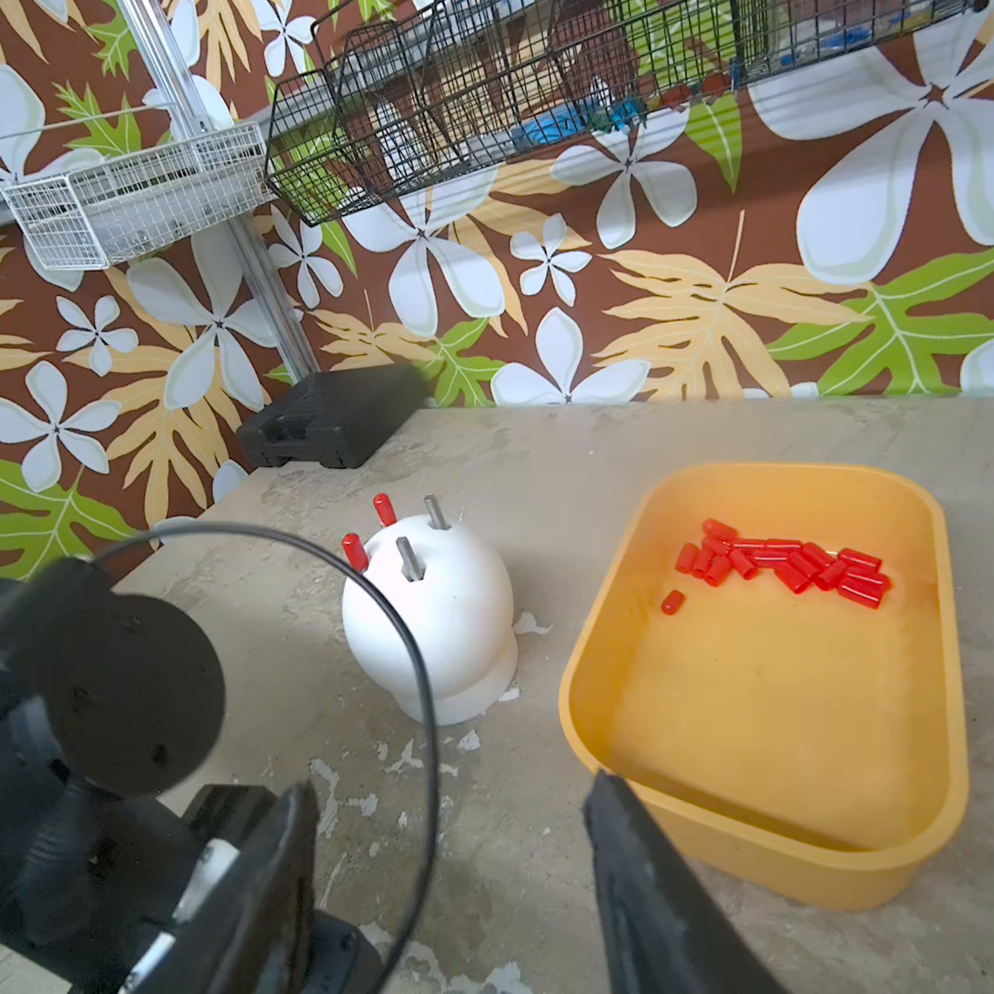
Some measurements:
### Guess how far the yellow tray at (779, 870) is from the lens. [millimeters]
227 mm

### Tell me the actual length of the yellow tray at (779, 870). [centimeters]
24.4 cm

